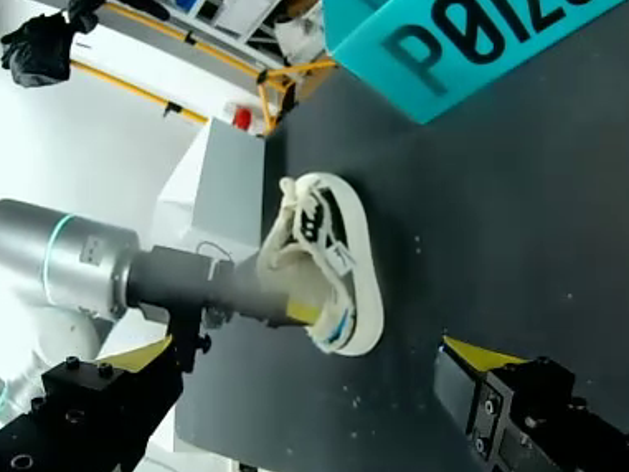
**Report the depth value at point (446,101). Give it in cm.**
I'd estimate 36.5 centimetres.

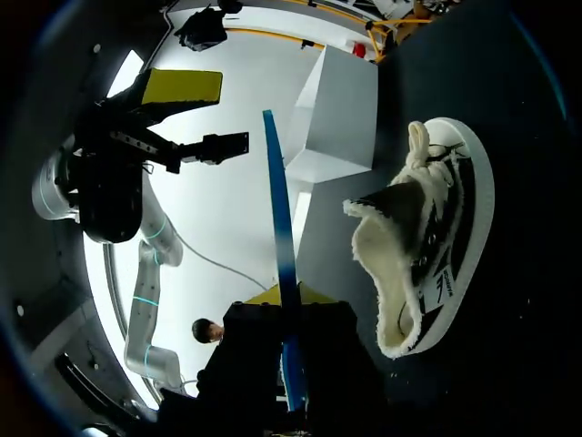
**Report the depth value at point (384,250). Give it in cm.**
I'd estimate 17.5 centimetres.

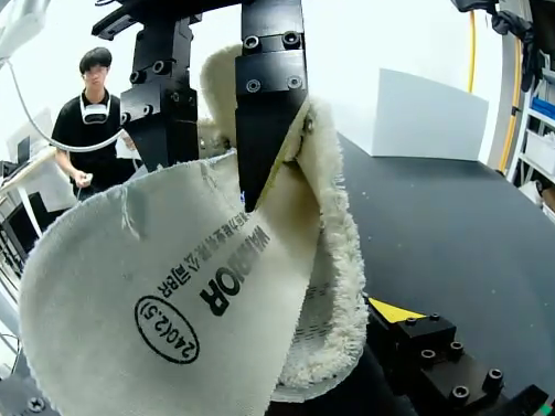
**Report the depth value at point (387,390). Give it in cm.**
I'd estimate 7.8 centimetres.

